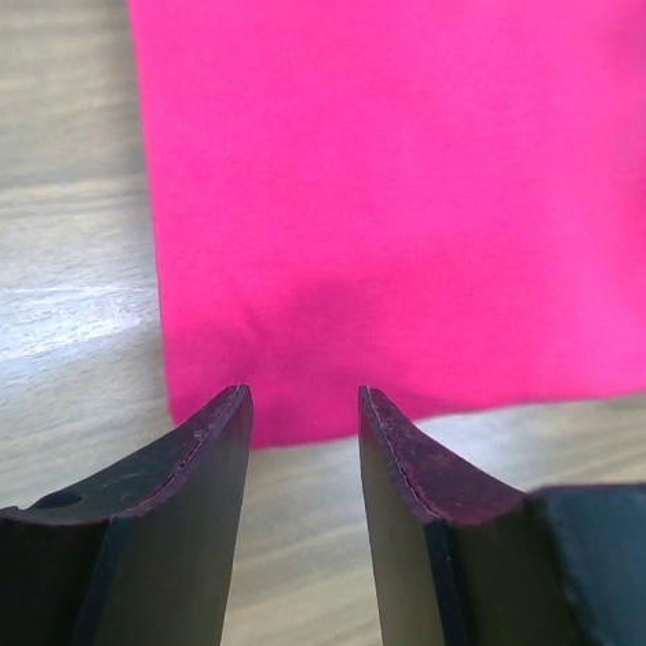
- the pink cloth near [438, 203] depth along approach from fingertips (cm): 8.7
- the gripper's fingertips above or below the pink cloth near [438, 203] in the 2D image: below
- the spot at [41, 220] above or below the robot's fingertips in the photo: above
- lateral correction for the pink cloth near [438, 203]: right
